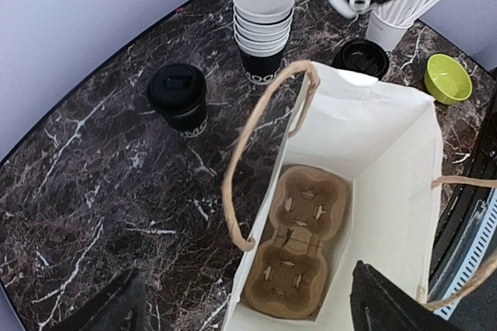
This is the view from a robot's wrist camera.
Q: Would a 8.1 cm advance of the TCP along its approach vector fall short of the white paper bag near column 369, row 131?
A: yes
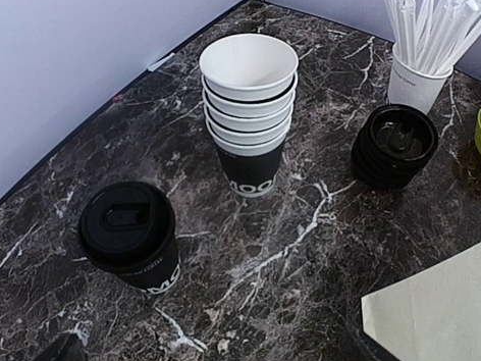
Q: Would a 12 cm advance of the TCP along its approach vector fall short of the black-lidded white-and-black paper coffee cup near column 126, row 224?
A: yes
